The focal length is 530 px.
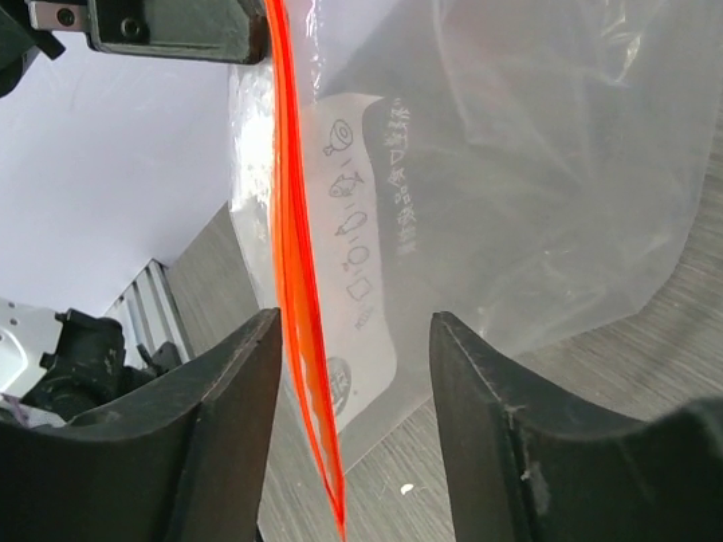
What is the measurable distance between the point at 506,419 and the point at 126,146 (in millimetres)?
725

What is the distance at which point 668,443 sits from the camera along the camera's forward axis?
1.58 inches

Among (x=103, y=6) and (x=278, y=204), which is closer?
(x=278, y=204)

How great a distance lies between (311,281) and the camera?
16.1 cm

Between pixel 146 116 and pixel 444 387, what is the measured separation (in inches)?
26.76

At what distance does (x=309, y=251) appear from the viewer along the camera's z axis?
0.16 m

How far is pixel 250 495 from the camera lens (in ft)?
0.36

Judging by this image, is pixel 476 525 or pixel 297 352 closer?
pixel 476 525

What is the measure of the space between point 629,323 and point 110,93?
0.64 m

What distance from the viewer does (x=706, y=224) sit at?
0.31 meters

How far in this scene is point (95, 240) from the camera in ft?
2.40

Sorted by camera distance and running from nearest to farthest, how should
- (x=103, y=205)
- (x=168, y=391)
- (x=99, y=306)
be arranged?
(x=168, y=391)
(x=103, y=205)
(x=99, y=306)

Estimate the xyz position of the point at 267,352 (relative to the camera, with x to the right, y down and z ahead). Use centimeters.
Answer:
(-2.3, 2.0, 12.8)

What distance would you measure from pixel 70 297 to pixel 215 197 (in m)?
0.25

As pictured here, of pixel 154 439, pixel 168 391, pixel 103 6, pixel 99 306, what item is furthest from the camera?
pixel 99 306

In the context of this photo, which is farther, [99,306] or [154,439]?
[99,306]

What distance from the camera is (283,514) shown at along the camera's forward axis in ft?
1.30

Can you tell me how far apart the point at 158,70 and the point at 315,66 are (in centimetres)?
60.3

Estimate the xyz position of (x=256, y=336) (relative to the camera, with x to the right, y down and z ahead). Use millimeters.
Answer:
(-24, 15, 121)

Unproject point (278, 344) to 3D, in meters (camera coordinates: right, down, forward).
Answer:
(-0.023, 0.020, 0.145)

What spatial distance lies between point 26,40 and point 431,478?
0.33 meters

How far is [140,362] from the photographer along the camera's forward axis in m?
0.65

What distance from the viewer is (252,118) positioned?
161mm
